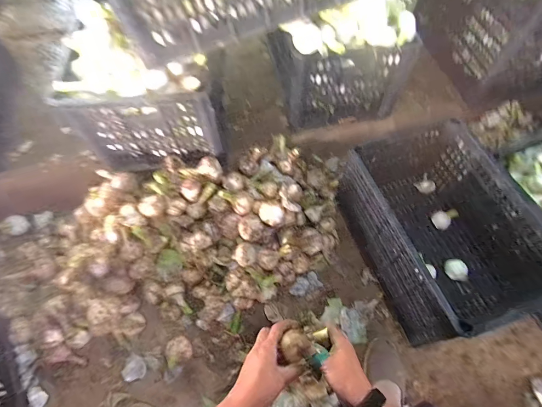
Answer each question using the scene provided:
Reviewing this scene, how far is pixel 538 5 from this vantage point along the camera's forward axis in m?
0.66

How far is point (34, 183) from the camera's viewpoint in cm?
84.6

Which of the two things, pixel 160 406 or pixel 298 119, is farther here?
pixel 298 119

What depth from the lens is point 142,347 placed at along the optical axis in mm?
705

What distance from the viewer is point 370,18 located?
64.9cm

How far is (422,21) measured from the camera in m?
1.04

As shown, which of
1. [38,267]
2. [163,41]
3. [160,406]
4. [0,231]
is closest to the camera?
[163,41]

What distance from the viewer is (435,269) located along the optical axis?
0.72m

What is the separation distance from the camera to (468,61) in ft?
2.81

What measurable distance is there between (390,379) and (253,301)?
13.17 inches

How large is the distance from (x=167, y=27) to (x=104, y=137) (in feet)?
0.89

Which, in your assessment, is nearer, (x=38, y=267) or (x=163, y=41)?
(x=163, y=41)

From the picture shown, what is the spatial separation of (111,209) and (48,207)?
0.29 m

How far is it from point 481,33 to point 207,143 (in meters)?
0.81

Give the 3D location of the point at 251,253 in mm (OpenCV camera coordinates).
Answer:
(-43, 118, 725)

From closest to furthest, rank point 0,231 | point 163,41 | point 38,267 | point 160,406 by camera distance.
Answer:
point 163,41 → point 160,406 → point 38,267 → point 0,231

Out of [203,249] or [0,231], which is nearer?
[203,249]

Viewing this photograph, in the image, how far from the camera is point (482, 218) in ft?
2.37

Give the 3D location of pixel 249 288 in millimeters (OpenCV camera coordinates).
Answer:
(-46, 189, 683)

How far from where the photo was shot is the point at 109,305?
662 mm

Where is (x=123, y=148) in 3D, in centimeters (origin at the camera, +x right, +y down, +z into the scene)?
(-33.0, -12.4, 71.1)

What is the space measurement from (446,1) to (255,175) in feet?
2.60

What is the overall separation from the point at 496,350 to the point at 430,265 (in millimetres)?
237
